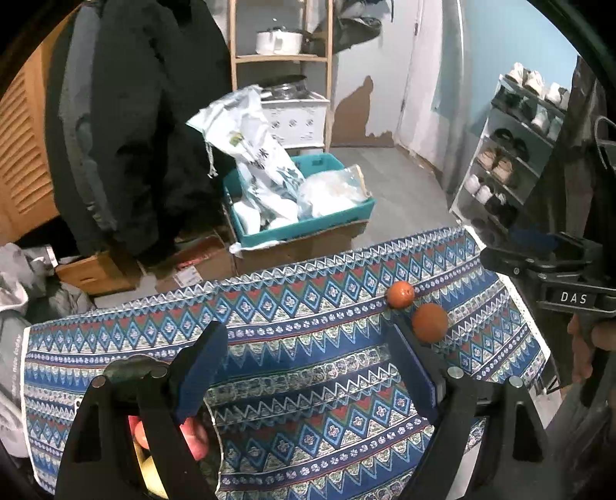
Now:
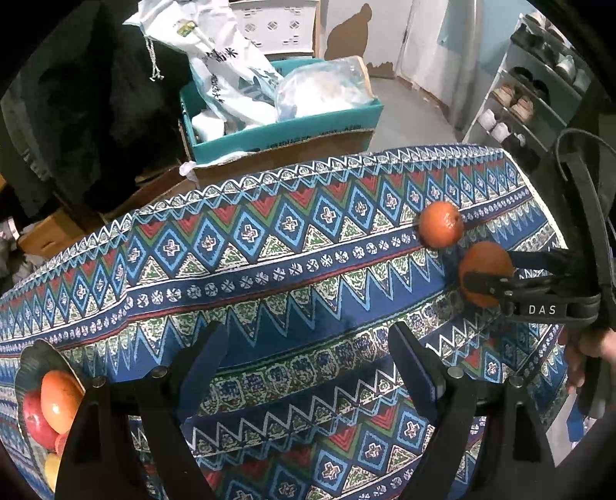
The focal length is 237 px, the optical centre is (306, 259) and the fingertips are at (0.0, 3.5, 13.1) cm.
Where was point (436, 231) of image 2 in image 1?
[395, 299]
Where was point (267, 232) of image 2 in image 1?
[299, 301]
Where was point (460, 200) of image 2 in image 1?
[421, 275]
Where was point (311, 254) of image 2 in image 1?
[323, 314]
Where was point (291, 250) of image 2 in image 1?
[312, 312]
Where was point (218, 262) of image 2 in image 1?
[273, 316]
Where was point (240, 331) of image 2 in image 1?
[286, 352]
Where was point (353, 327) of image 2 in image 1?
[345, 352]
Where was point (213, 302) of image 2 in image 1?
[272, 337]
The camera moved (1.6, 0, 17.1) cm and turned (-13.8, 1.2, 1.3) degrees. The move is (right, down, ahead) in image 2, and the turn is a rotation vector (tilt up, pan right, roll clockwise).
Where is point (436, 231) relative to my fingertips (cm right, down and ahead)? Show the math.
In image 1: (395, 299)
Lens distortion: too large to triangulate
Depth ≈ 19.6 cm
Right of the camera ≈ 12.1 cm
Down from the camera ≈ -2.7 cm
Offset = (right, down, depth) − fingertips = (12.1, -2.7, 19.6) − (0.0, 3.5, 13.1) = (12.1, -6.2, 6.5) cm
Between the fingers? no
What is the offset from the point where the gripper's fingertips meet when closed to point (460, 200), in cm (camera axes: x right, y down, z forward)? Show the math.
In image 1: (421, 275)
Lens distortion: too large to triangulate
Depth ≈ 25.1 cm
Right of the camera ≈ 19.8 cm
Down from the camera ≈ -7.6 cm
Offset = (right, down, depth) − fingertips = (19.8, -7.6, 25.1) − (0.0, 3.5, 13.1) = (19.8, -11.1, 12.0) cm
Between the fingers? no
